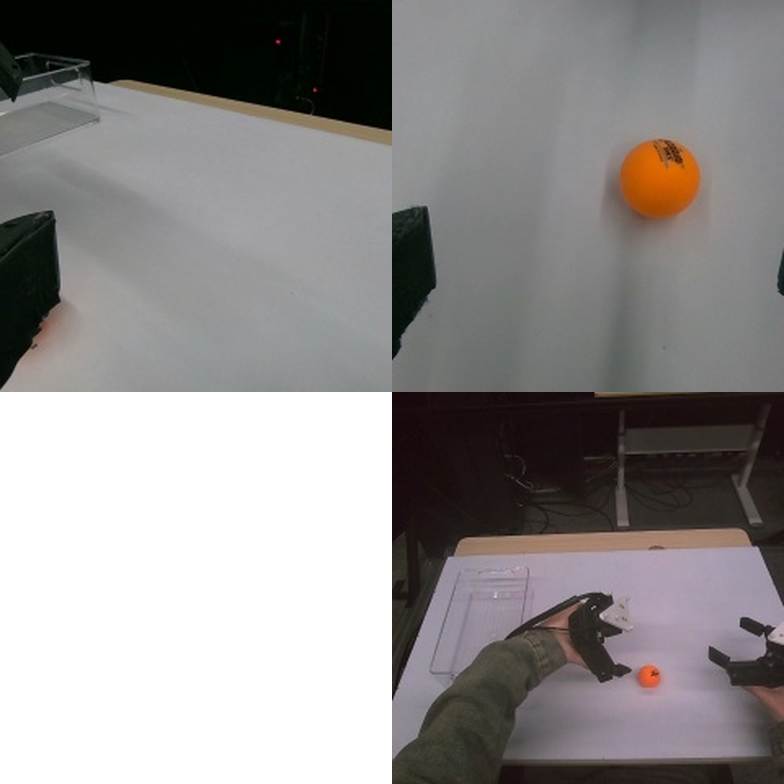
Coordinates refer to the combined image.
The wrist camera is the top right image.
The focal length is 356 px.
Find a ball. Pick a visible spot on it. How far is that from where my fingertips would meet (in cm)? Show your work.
Where the fingertips would meet: pixel (605, 219), depth ≈ 11.4 cm
Ball: pixel (659, 177), depth ≈ 16.5 cm
Ahead = object depth − fingertip depth = 16.5 − 11.4 = 5.1 cm
Right of the fingertips ≈ 2.9 cm
Down from the fingertips ≈ -1.6 cm
Total distance = √(ahead² + right² + down²) = √(5.1² + 2.9² + (-1.6)²) = 6.1 cm
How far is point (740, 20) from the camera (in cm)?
22.9
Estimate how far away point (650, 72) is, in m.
0.23
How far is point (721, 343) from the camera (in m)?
0.17
